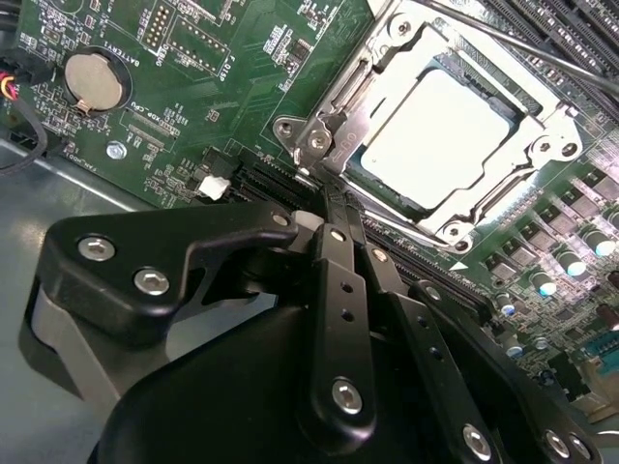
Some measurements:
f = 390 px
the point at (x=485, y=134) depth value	13.7cm.
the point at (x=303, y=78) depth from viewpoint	13.7cm.
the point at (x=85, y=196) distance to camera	15.4cm.
